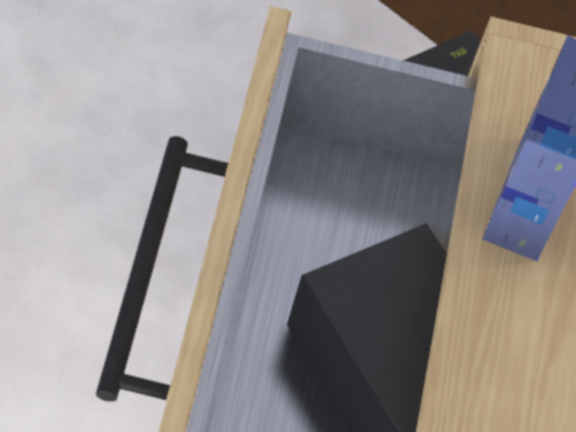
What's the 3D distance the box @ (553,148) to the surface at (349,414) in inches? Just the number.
7.7
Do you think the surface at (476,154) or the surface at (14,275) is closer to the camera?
surface at (476,154)
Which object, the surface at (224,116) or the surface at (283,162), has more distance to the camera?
surface at (224,116)
